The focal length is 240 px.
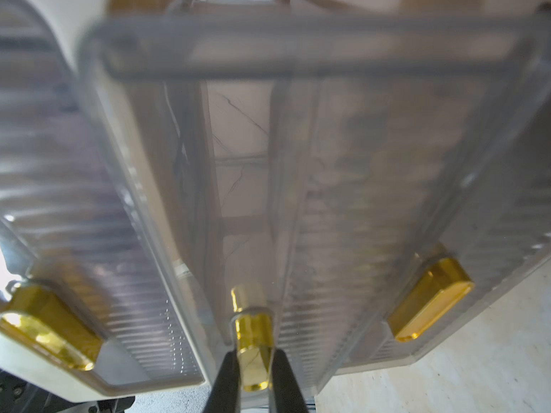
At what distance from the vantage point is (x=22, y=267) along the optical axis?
0.066 metres

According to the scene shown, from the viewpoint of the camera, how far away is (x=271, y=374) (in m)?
0.077

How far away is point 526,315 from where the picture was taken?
0.390 ft

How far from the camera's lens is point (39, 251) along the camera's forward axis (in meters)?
0.064

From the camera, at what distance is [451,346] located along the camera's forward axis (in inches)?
6.32

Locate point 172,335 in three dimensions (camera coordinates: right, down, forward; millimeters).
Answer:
(-50, 58, 110)

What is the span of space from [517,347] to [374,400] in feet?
0.617

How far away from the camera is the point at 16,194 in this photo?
52mm

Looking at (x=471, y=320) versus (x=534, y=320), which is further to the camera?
(x=471, y=320)

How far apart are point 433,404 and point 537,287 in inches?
4.65

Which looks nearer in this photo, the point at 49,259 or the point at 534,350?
the point at 49,259

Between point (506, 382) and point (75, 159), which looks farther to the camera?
point (506, 382)

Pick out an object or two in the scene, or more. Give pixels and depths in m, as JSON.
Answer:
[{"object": "glossy gold handle", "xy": [253, 358], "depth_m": 0.083}]

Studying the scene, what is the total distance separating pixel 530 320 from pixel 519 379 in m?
0.030

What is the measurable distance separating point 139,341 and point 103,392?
0.065 m

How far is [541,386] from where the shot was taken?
114mm

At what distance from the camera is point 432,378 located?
0.580 ft

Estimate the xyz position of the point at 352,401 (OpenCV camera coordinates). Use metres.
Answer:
(0.098, 0.235, 0.306)
